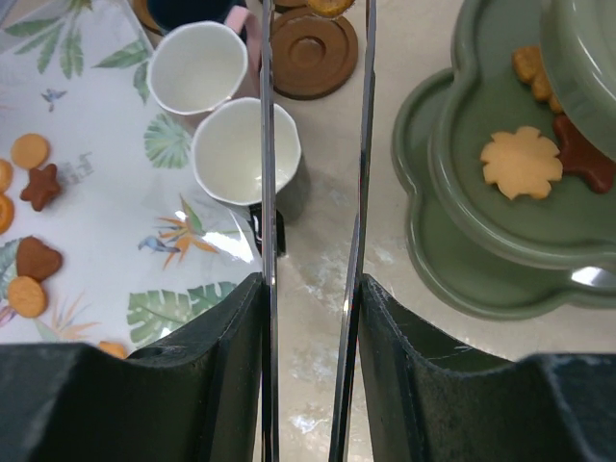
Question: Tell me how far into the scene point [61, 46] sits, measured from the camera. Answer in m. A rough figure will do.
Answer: 0.45 metres

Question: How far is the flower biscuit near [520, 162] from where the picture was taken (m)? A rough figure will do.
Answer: 0.22 metres

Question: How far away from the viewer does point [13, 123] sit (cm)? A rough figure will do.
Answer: 43 centimetres

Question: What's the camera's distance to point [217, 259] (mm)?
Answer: 373 millimetres

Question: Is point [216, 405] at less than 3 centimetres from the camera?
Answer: no

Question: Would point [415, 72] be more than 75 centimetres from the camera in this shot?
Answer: no

